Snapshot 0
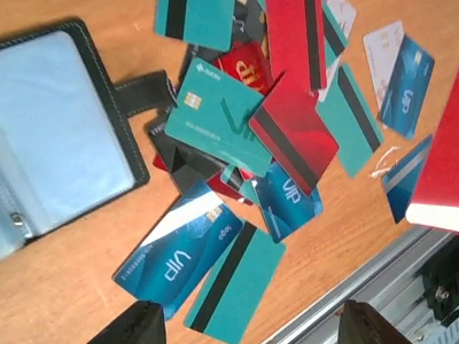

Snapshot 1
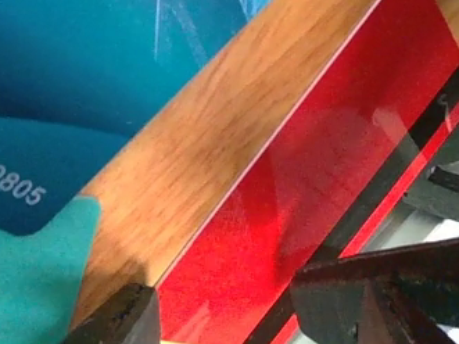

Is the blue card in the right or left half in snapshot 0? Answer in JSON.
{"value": "right"}
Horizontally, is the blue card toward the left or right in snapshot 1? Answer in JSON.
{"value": "left"}
